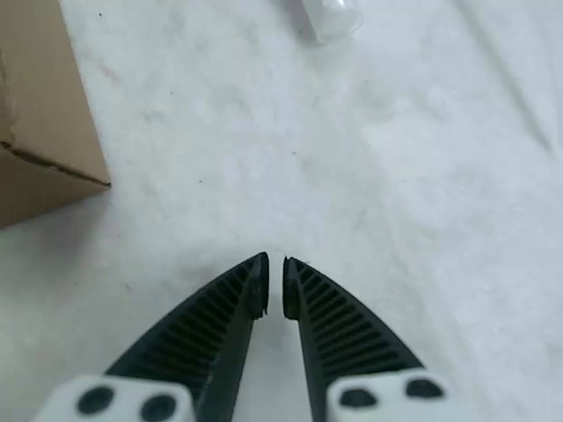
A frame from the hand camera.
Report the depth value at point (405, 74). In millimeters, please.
201
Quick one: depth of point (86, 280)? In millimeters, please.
181
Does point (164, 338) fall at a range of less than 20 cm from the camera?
yes
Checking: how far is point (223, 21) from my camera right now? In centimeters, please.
20.1
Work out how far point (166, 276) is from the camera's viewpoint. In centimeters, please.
18.2
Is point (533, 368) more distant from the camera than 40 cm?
no
